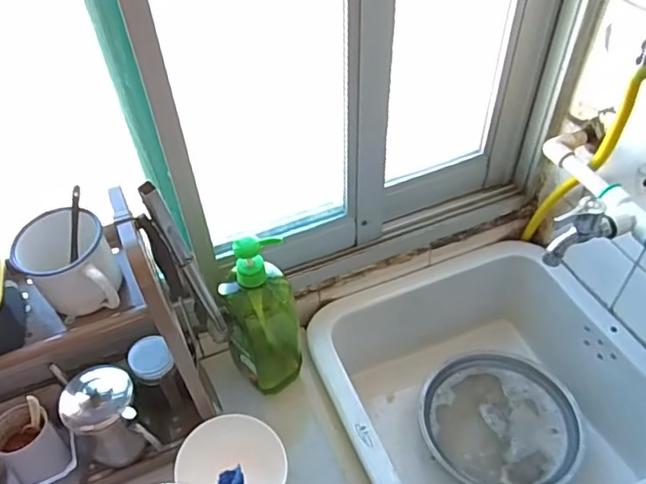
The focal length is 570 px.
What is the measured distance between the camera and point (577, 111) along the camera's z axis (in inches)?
33.15

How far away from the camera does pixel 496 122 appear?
90.3 cm

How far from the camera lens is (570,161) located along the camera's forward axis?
31.18 inches

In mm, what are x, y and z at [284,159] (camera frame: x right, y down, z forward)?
(-56, -116, 817)

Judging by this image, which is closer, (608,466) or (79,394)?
(79,394)

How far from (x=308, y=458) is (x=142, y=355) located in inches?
10.60

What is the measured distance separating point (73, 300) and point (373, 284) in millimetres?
507

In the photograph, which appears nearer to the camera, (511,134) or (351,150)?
(351,150)

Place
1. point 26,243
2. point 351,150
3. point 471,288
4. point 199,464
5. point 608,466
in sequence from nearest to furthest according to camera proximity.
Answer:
point 26,243
point 199,464
point 351,150
point 608,466
point 471,288

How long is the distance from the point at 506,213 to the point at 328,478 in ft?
1.732

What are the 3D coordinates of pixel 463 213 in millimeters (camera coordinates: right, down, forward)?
(236, -46, 976)

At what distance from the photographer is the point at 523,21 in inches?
31.48

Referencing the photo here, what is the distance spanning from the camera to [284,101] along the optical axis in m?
0.757

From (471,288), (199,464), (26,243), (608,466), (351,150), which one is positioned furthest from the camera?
(471,288)

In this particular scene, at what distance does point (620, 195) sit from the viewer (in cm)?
72.7

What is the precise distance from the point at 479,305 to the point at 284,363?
498mm

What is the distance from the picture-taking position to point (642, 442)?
0.869m

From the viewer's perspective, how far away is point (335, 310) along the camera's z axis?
92.0 cm

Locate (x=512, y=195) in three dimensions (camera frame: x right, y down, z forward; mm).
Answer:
(323, -79, 999)

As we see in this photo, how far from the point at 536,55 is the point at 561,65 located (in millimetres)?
38

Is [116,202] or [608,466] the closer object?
[116,202]

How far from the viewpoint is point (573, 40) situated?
787 mm

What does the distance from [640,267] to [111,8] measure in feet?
2.501
